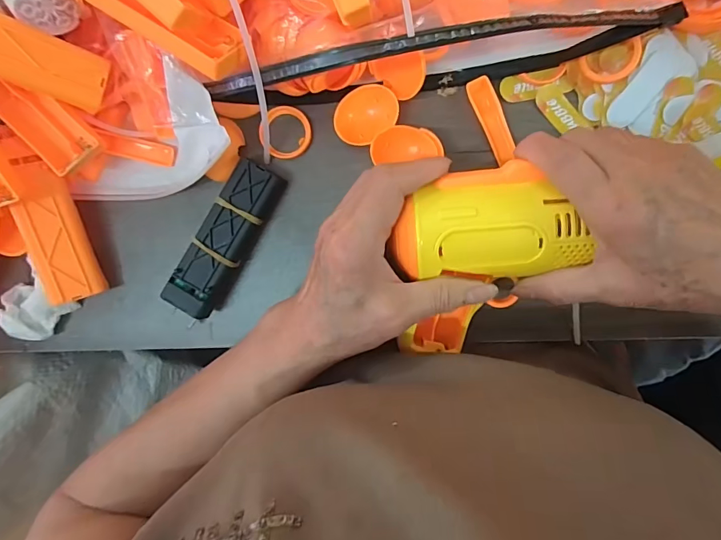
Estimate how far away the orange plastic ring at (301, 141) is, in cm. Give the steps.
Opposite edges: (285, 105), (285, 160)
Actual span ≈ 3.8 cm
Apparent span = 160 - 105 = 55 px
Focal length ≈ 420 px
Depth = focal length × actual span / apparent span = 420 × 3.8 / 55 = 29.0 cm
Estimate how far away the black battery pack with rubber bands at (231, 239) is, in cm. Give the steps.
Opposite edges: (269, 165), (183, 312)
Actual span ≈ 11.6 cm
Apparent span = √((269 - 183)² + (312 - 165)²) = 170 px
Depth = focal length × actual span / apparent span = 420 × 11.6 / 170 = 28.7 cm
